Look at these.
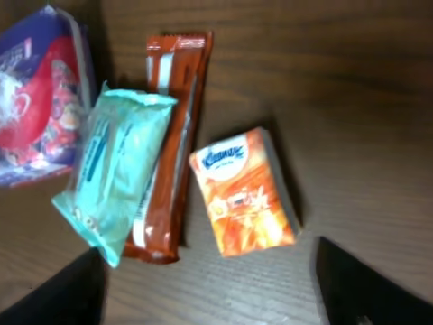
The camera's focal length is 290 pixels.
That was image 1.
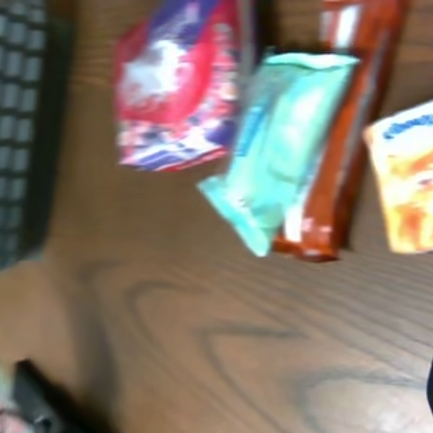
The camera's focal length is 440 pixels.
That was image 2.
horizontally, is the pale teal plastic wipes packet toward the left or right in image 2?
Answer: right
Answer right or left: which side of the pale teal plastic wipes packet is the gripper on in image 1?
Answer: right
